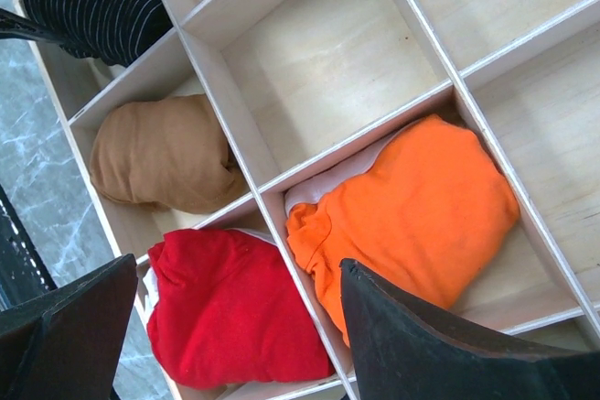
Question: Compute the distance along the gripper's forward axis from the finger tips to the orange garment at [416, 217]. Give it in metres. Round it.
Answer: 0.04

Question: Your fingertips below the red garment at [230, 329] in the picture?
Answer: no

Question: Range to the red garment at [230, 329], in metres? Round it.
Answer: 0.22

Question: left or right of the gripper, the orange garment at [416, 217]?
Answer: right

